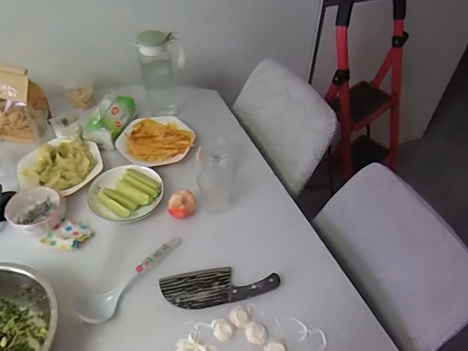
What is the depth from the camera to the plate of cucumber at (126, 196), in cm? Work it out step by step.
Edges: (87, 193), (163, 193)
True size across the line of sight ≈ 18.7 cm
Size in the image = 163 − 87 = 76 px
Focal length ≈ 380 px
Depth = focal length × true size / size in the image = 380 × 18.7 / 76 = 93.5 cm
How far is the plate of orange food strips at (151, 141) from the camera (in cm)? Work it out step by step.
Edges: (115, 147), (195, 137)
True size across the line of sight ≈ 22.4 cm
Size in the image = √((195 − 115)² + (147 − 137)²) = 81 px
Depth = focal length × true size / size in the image = 380 × 22.4 / 81 = 105.1 cm
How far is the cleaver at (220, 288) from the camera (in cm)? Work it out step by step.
Edges: (163, 296), (278, 275)
True size across the line of sight ≈ 24.2 cm
Size in the image = √((278 − 163)² + (296 − 275)²) = 117 px
Depth = focal length × true size / size in the image = 380 × 24.2 / 117 = 78.6 cm
